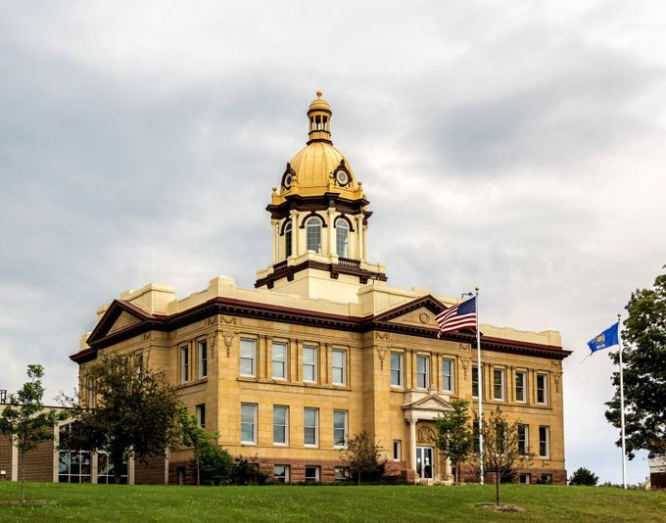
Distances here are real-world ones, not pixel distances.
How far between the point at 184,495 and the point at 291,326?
2710 cm

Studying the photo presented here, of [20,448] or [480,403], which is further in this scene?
[480,403]

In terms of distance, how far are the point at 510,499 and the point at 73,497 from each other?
1969 centimetres

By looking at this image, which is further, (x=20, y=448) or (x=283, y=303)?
(x=283, y=303)

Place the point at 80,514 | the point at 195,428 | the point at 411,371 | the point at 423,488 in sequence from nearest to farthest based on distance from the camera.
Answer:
the point at 80,514 → the point at 423,488 → the point at 195,428 → the point at 411,371

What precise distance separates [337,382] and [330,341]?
285cm

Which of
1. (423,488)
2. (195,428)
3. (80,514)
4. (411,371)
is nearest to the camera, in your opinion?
(80,514)

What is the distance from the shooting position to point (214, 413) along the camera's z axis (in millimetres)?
70875

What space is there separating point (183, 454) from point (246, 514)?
30.0 meters

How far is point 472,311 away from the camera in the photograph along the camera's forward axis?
2761 inches

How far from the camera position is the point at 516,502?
52250mm

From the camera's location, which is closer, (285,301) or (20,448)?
(20,448)

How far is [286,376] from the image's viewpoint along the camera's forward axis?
74.8 meters

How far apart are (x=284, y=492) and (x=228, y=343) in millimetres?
21559

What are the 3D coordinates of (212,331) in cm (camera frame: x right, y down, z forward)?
(-749, 433, 7225)

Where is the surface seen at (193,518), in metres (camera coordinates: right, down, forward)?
(-5.03, 9.26, 42.03)

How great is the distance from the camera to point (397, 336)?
7912 centimetres

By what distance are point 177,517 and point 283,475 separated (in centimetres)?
3191

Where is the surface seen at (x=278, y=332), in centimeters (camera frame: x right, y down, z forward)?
(-347, 453, 7450)

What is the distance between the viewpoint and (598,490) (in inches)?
2346

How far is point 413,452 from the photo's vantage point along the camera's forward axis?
77.8 meters

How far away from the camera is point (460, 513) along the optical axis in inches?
1905

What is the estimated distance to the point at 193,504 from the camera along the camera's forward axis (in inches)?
1795
